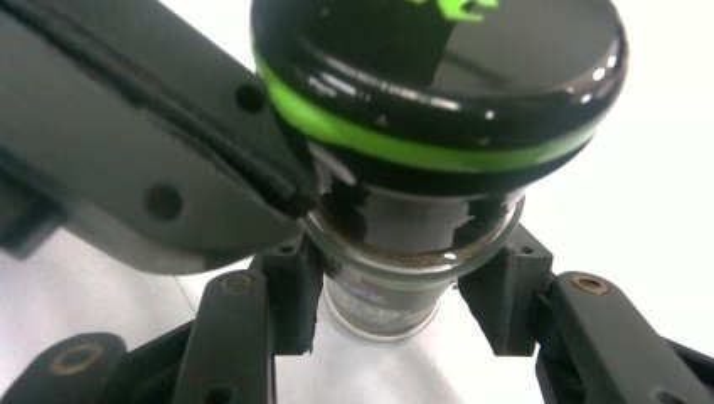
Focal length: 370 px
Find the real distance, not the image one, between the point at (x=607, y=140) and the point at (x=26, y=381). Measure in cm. 20.2 cm
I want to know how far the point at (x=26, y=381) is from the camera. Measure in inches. 1.9 in
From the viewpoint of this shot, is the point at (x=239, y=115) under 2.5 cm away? no
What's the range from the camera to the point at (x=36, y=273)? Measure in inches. 5.3 in
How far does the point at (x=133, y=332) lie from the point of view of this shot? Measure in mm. 125 mm
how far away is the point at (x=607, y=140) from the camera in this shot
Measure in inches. 6.4 in
